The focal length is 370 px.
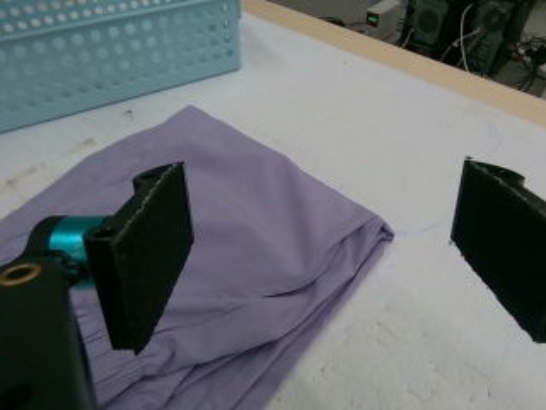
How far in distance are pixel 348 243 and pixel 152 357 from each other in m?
0.132

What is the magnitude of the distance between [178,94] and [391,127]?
219 mm

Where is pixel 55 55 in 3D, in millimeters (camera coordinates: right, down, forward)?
(-190, -131, 334)

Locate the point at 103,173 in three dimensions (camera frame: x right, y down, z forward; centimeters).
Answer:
(-13.2, -2.5, 29.5)

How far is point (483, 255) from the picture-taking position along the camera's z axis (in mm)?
96

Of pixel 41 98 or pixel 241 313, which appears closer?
pixel 241 313

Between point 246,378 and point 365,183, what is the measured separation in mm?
171

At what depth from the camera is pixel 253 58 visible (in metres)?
0.438

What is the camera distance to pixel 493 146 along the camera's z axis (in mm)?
320

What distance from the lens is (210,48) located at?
390 mm

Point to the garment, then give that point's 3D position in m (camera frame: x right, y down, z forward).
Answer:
[256, 222], at (-0.011, 0.012, 0.256)

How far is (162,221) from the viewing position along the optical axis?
0.094 m

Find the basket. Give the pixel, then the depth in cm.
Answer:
(86, 52), 34.2 cm

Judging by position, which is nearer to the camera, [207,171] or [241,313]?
[241,313]

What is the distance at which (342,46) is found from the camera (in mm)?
467

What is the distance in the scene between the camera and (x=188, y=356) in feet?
0.642

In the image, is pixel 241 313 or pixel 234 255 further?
pixel 234 255

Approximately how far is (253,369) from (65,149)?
0.262 metres

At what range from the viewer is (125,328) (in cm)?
7.8
